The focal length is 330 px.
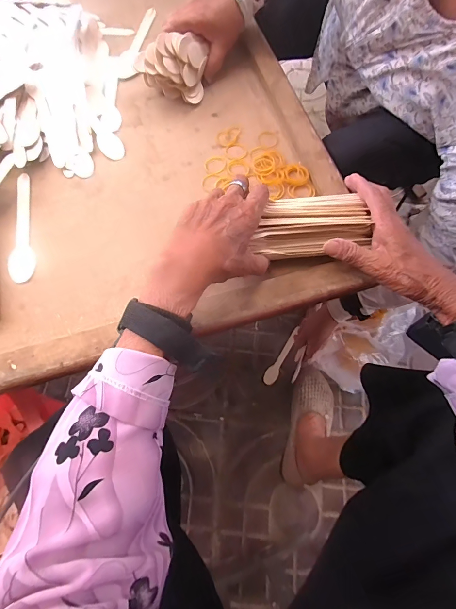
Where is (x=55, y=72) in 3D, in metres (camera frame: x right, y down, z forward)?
(-0.244, -0.326, 0.446)

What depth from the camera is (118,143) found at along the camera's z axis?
432mm

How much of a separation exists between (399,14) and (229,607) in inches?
36.71

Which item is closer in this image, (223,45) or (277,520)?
(223,45)

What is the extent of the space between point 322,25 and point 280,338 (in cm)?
62.7

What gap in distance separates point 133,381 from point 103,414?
3.0cm

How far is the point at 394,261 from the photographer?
325mm

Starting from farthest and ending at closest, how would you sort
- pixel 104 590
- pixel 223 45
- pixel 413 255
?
pixel 223 45
pixel 413 255
pixel 104 590

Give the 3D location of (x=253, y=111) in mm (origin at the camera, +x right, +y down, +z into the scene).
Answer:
(36, -272, 460)

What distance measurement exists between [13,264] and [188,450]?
50.6 centimetres

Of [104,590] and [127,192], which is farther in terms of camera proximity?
[127,192]

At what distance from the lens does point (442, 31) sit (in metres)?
0.37

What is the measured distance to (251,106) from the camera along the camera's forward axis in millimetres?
464

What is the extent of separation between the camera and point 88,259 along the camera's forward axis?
37.8 cm

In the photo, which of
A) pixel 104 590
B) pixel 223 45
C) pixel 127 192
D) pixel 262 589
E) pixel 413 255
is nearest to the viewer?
pixel 104 590

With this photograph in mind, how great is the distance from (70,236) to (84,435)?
25.2cm

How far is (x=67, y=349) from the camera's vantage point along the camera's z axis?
0.33m

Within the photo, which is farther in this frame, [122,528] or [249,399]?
[249,399]

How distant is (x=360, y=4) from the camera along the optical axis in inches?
16.56

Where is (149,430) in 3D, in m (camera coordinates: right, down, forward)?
(-0.060, 0.095, 0.252)

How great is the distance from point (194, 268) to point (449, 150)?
1.308ft

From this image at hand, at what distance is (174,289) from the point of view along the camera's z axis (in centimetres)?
26.2

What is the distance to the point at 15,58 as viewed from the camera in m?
0.44
